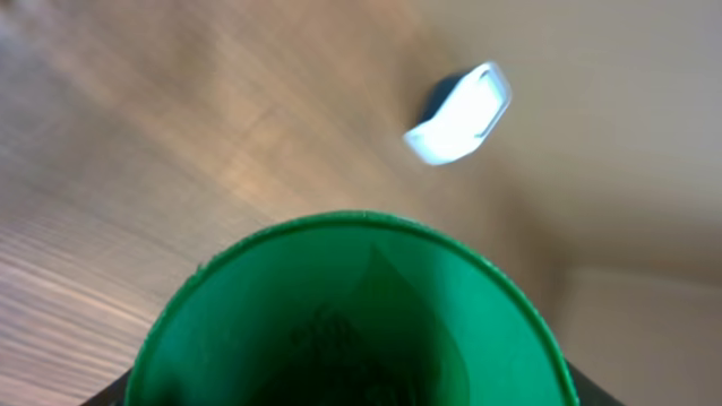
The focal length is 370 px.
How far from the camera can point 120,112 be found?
1.022 feet

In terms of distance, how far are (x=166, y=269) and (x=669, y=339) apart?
100.5 cm

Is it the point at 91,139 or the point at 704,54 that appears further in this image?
the point at 704,54

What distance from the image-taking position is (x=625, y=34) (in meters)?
0.45

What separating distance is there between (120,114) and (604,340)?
3.455ft

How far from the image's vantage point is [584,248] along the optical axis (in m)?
0.94

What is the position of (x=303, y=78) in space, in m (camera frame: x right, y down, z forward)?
(-0.066, -0.145, 0.427)

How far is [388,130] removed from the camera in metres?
0.52

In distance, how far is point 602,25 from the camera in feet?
1.50

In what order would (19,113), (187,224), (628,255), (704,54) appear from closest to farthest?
(19,113), (187,224), (704,54), (628,255)

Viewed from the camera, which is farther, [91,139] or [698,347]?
[698,347]

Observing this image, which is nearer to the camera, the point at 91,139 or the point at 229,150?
the point at 91,139

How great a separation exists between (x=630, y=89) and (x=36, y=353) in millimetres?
729

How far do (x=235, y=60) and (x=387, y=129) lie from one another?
22.0 centimetres

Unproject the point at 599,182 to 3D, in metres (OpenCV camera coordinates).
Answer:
(0.467, -0.040, 0.713)

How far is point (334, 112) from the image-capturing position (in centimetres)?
45.5

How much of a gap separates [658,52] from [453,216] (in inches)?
13.49

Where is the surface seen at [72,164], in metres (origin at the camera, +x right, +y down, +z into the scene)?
(-0.230, -0.031, 0.291)

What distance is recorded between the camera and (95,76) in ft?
0.99

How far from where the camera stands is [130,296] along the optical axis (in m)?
0.32

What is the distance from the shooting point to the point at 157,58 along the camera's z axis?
330 mm

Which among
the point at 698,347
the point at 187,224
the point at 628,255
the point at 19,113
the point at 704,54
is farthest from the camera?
the point at 628,255

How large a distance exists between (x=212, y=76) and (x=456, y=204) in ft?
1.38
